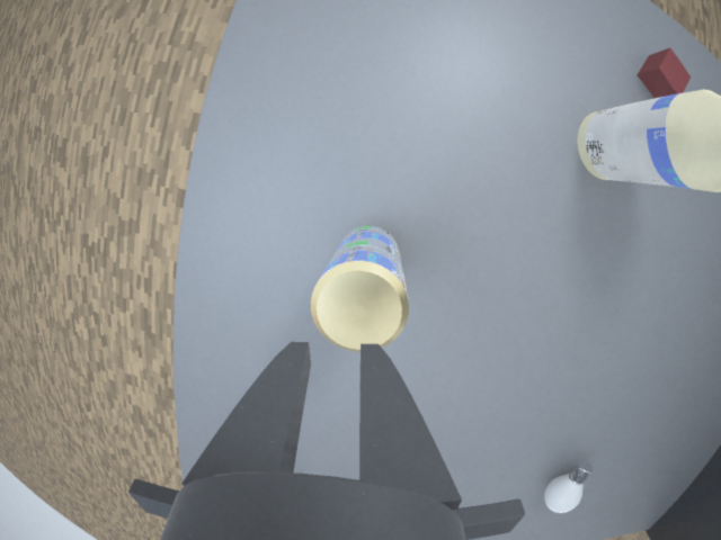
> which one is more distant the bulb @ <567, 488> or the bottle @ <657, 142>
the bulb
> How far back from the lens is the spot at <503, 11>? Roughly is fine.
23 cm
> Where along the depth axis is the spot at <352, 471>, counting from the camera? Roughly is fine.
38 cm
> What's the camera's distance to the spot at <203, 284>? Roughly is fine.
33 cm
> What distance separates the can @ <362, 291> from the camera? Roughly is fine.
17 cm
